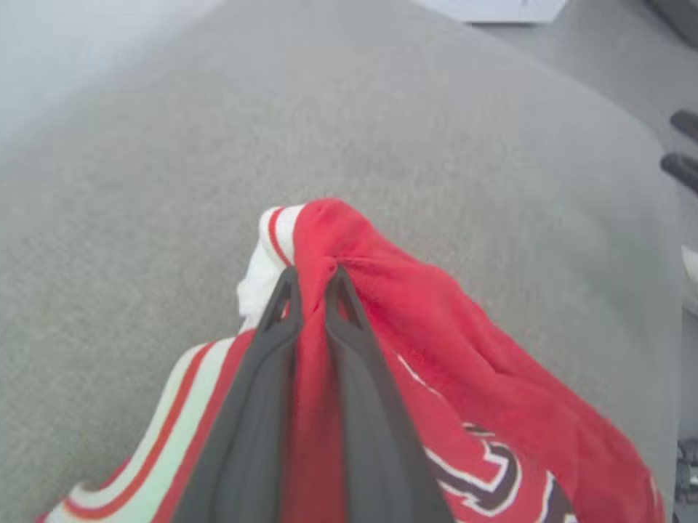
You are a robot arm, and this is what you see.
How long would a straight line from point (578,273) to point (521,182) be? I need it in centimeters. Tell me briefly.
Point (578,273) and point (521,182) are 7.5cm apart.
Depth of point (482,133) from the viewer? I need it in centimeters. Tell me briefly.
From the lens, point (482,133) is about 27.7cm away.
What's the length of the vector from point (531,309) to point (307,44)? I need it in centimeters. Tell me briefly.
Point (531,309) and point (307,44) sit about 26.1cm from each other.
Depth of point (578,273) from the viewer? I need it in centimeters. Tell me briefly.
In this image, the depth of point (578,273) is roughly 24.8cm.
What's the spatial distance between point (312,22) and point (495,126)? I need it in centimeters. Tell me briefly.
The distance of point (312,22) from point (495,126) is about 17.8cm.
